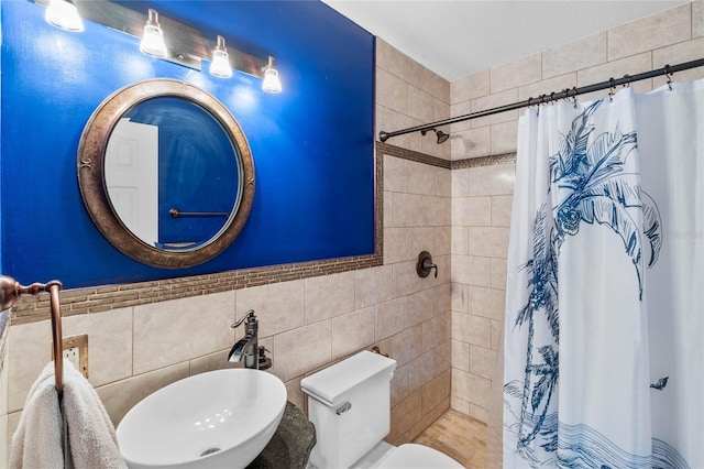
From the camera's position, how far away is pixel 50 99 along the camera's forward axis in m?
0.92

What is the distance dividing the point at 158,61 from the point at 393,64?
4.68 feet

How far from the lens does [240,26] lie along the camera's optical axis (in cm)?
133

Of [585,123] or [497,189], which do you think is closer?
[585,123]

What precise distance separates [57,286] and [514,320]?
156 cm

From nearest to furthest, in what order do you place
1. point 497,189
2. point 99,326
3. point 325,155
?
point 99,326 < point 325,155 < point 497,189

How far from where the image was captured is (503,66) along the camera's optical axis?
2.30 meters

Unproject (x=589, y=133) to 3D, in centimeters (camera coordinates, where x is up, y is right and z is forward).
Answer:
(40, 95, 124)

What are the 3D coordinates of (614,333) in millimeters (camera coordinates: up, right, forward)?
(-363, 966, 1139)

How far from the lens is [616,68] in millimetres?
1874

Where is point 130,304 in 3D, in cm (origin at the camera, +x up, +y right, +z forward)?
(-24, -75, 105)

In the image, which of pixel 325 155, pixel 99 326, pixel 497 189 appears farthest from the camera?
pixel 497 189

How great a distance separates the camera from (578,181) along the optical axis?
1.24 m

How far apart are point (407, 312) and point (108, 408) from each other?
5.35ft

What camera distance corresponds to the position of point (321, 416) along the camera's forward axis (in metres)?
1.43

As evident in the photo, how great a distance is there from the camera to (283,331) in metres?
1.45

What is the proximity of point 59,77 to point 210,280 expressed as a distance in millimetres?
788

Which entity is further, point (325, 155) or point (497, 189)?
point (497, 189)

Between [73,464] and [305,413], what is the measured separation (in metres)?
1.13

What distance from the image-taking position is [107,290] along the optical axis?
1.01 metres

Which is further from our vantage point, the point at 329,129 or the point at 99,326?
the point at 329,129

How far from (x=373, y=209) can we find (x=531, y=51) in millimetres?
1583

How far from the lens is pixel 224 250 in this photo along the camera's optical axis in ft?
4.20
